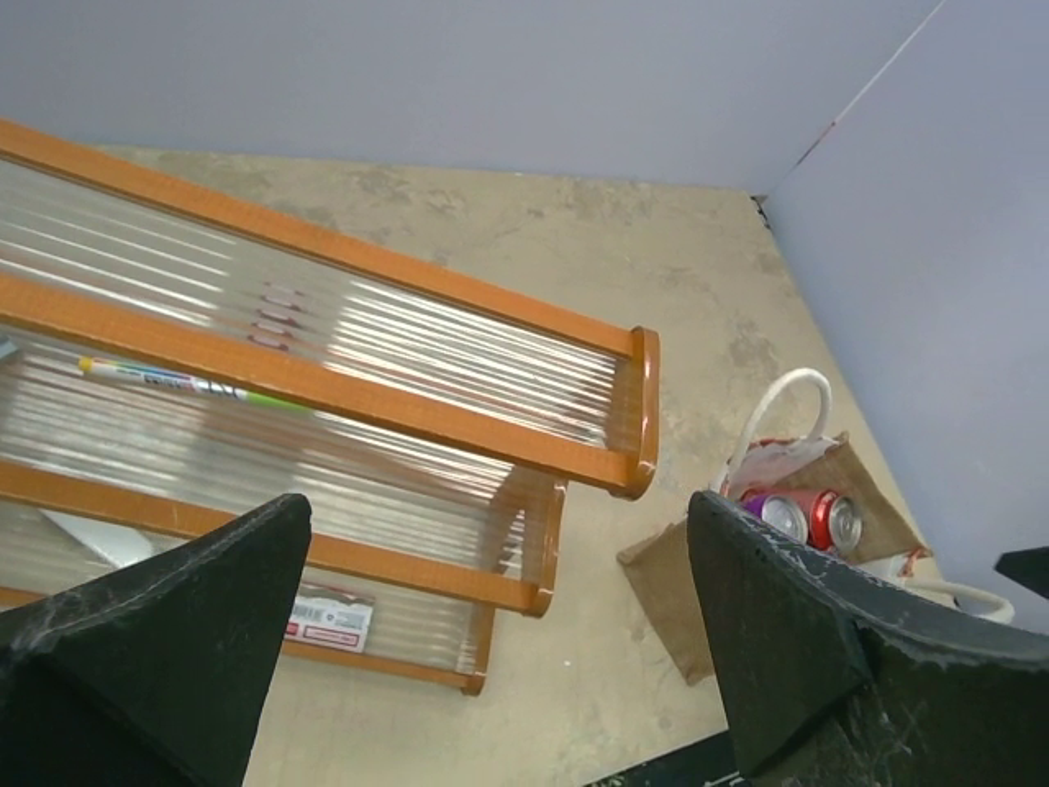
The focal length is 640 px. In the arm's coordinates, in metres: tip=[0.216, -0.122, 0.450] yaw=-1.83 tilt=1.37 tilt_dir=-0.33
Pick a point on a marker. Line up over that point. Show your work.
Marker: pixel (95, 368)
Where the gripper would land: (331, 693)
Error right in the picture ≈ -0.188 m
Error up in the picture ≈ 0.173 m
Picture right, in the arm's axes = (cos(yaw), sin(yaw)) = (cos(-1.83), sin(-1.83)) = (-0.256, -0.967)
Picture up, in the arm's axes = (-sin(yaw), cos(yaw)) = (0.967, -0.256)
Move = error right × picture right + error up × picture up = -0.188 × (-0.256, -0.967) + 0.173 × (0.967, -0.256) = (0.215, 0.138) m
New position = tip + move = (0.216, -0.122) + (0.215, 0.138) = (0.431, 0.016) m
Length of the move = √(0.215² + 0.138²) = 0.255 m
Already lined up (within 0.02 m)? 0.255 ≥ 0.02, so no
